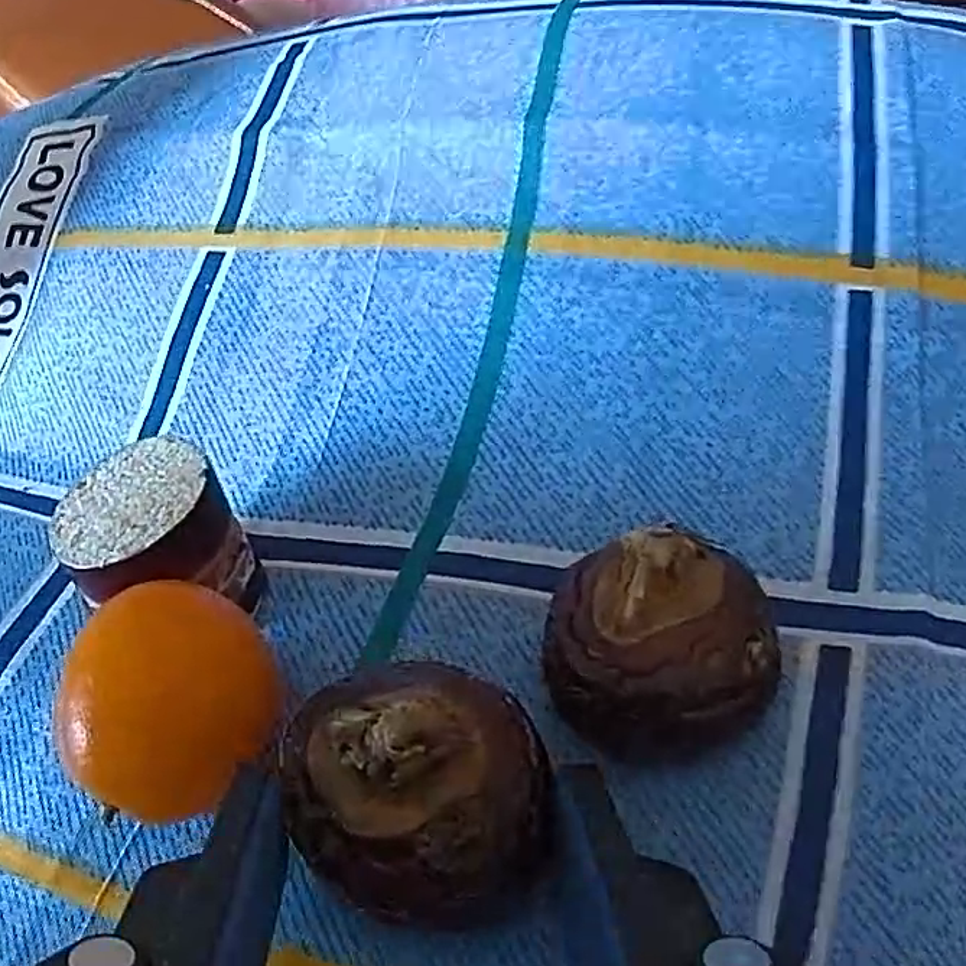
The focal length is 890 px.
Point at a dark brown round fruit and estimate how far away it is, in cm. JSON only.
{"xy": [418, 792], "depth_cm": 10.9}
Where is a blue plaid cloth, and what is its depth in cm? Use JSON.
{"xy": [688, 373], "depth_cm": 17.3}
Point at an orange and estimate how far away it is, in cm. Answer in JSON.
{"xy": [163, 701], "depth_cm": 12.6}
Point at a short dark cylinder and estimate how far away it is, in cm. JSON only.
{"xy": [159, 540], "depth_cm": 14.7}
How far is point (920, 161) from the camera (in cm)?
15.9
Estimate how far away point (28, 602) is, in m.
0.182
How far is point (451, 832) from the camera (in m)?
0.107
